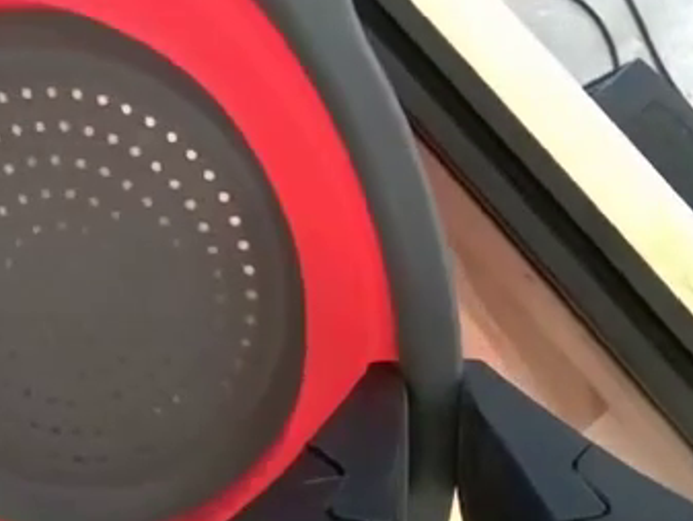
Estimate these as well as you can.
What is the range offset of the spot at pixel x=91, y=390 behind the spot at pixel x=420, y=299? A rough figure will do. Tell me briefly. 4 cm, approximately.
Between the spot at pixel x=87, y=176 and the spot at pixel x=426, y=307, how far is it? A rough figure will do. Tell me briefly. About 7 cm, straight-line.
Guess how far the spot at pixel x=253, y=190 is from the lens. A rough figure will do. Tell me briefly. Somewhere near 13 cm.
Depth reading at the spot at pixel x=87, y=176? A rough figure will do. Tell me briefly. Maybe 13 cm.
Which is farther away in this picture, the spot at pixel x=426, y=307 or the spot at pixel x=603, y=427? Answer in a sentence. The more distant is the spot at pixel x=603, y=427.
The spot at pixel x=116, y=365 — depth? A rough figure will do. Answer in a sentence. It's roughly 14 cm from the lens.
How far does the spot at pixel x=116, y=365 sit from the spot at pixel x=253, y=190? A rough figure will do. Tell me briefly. About 5 cm apart.
